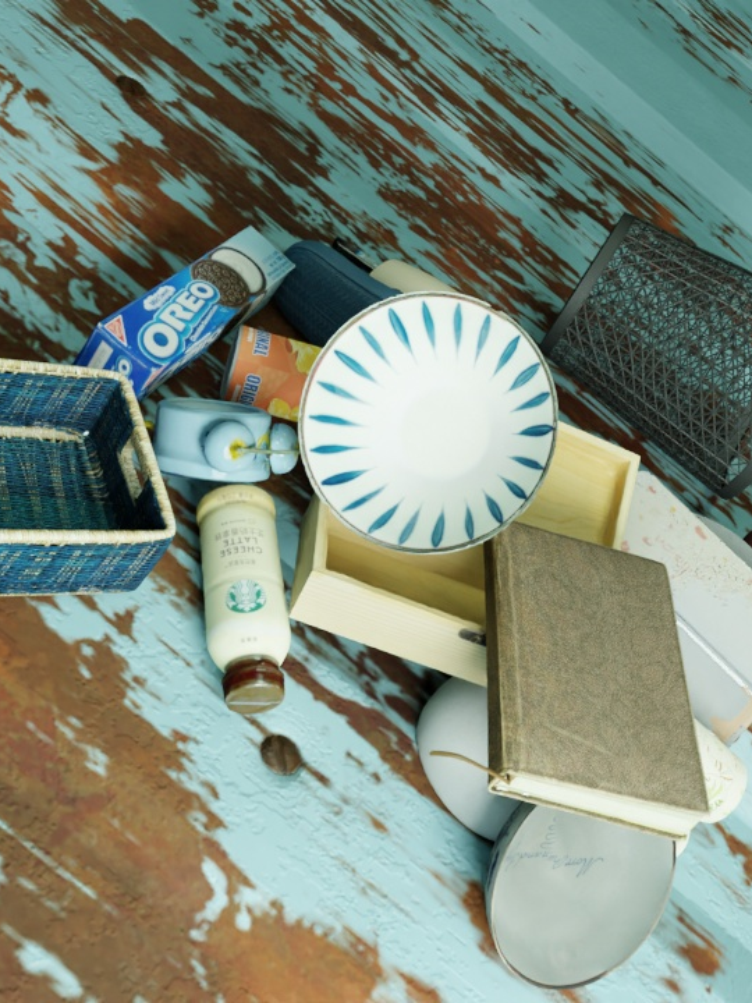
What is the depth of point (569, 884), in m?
0.829
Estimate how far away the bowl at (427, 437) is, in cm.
88.3
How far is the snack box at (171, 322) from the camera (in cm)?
102.5
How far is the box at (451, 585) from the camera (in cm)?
96.1
